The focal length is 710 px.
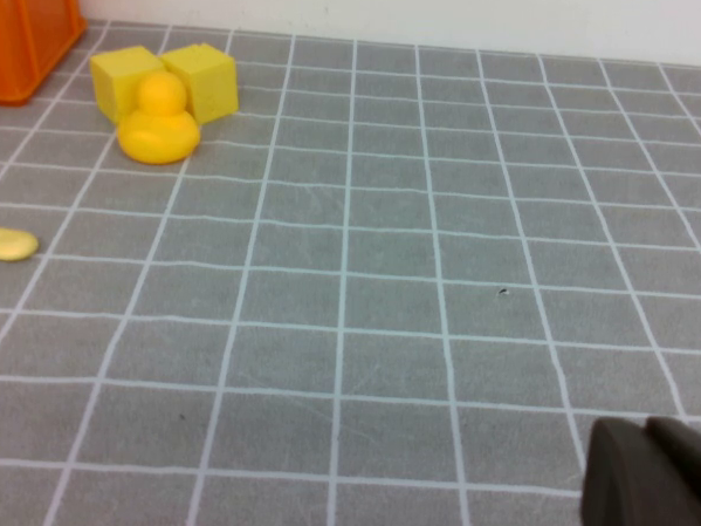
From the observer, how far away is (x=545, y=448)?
29.3 cm

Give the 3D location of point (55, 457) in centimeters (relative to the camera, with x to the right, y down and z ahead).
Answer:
(-11.3, 7.4, 27.3)

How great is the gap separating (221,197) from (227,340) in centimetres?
11.5

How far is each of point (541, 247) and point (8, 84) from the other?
34.8 centimetres

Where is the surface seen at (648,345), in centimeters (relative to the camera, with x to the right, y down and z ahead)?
(14.5, 4.0, 34.5)

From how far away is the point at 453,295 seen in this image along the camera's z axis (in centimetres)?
36.2

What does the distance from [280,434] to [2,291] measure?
0.157 m

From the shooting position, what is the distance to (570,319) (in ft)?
1.164

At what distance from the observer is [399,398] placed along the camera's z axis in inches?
12.09

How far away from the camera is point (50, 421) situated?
0.286m

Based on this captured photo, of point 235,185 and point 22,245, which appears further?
point 235,185

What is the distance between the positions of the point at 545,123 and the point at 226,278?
27.7cm

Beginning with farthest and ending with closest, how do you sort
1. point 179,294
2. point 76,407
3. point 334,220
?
1. point 334,220
2. point 179,294
3. point 76,407

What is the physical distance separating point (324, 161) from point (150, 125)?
10.7 cm

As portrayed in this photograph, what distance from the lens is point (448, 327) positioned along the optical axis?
0.344 meters

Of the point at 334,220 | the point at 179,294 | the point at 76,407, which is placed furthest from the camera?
the point at 334,220

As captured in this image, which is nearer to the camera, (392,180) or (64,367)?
(64,367)

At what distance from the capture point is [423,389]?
1.024 feet

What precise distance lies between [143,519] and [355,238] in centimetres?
18.9

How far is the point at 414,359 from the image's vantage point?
32.6 centimetres

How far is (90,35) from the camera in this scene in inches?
22.38

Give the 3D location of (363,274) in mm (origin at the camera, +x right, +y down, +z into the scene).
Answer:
(7, 6, 370)

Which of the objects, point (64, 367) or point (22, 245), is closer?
point (64, 367)
